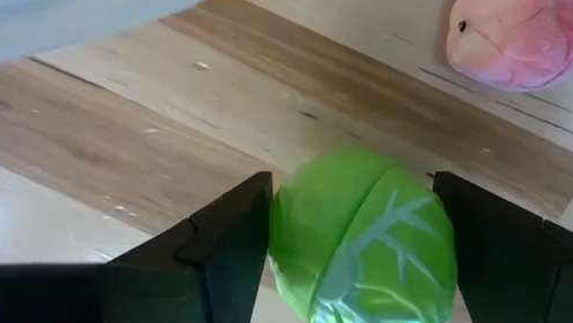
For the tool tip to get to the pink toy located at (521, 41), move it three centimetres to the right, five centimetres up and one centimetre back.
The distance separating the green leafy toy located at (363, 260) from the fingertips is three centimetres.
